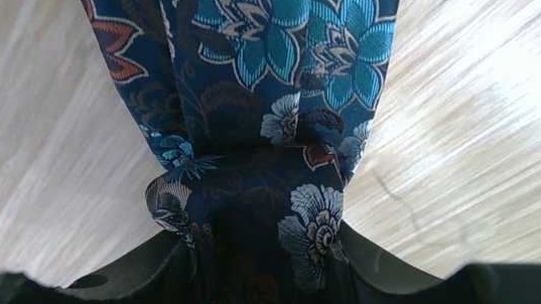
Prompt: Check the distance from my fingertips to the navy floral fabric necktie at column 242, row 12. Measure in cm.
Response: 7.8

